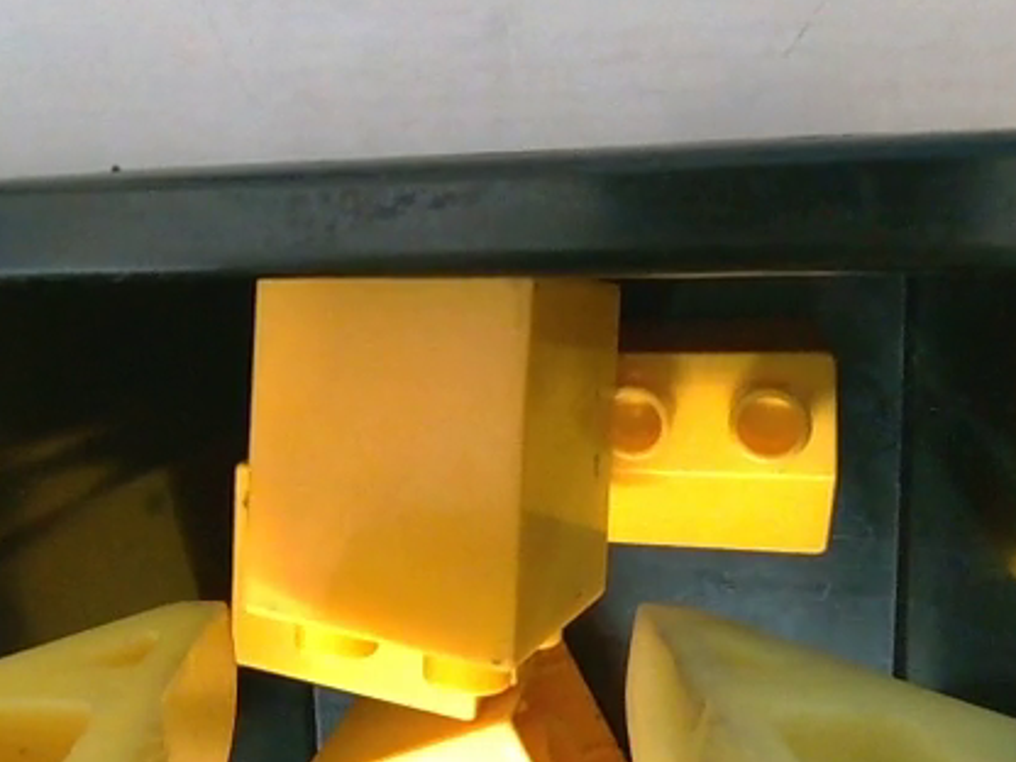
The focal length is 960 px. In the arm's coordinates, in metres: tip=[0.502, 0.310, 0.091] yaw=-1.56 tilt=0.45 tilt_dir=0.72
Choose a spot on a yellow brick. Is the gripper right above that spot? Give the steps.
Yellow brick: pixel (423, 479)
Going straight down, the gripper lands at: (441, 635)
Error right in the image ≈ -0.002 m
Error up in the image ≈ 0.015 m
Image right, in the arm's axes = (cos(yaw), sin(yaw)) = (cos(-1.56), sin(-1.56)) = (0.011, -1.000)
Image up, in the arm's axes = (-sin(yaw), cos(yaw)) = (1.000, 0.011)
Move = error right × image right + error up × image up = -0.002 × (0.011, -1.000) + 0.015 × (1.000, 0.011) = (0.015, 0.002) m
New position = tip + move = (0.502, 0.310) + (0.015, 0.002) = (0.517, 0.312) m
Length of the move = √(0.015² + 0.002²) = 0.015 m
Lined up (within 0.02 m)? 0.015 < 0.02, so yes
